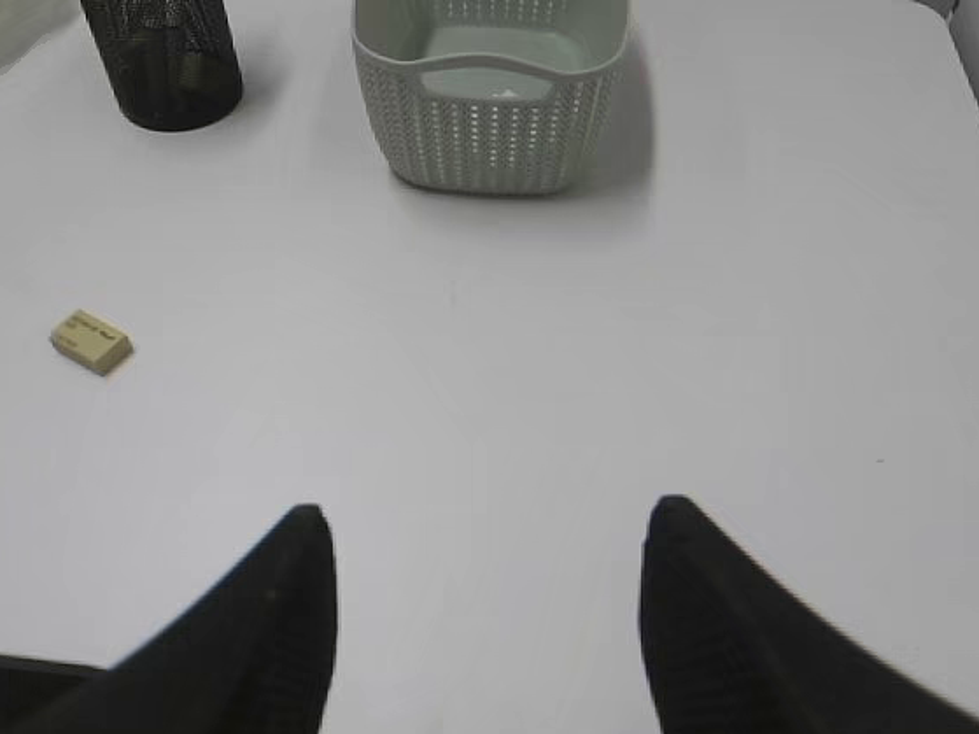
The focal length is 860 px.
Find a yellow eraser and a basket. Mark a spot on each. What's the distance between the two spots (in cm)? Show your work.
Yellow eraser: at (91, 342), depth ≈ 40.5 cm
Basket: at (528, 100), depth ≈ 43.0 cm
Offset in the image plane ≈ 23.8 cm
Depth offset = 43.0 - 40.5 = 2.5 cm
Distance = √(offset in the image plane² + depth offset²) = √(23.8² + 2.5²) = 23.9 cm
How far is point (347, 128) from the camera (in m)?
0.524
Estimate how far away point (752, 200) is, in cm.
49.1
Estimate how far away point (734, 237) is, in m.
0.473
